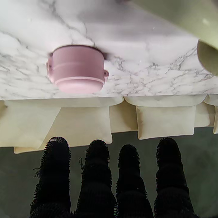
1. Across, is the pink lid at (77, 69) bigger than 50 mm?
Yes
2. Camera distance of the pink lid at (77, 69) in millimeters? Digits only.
187
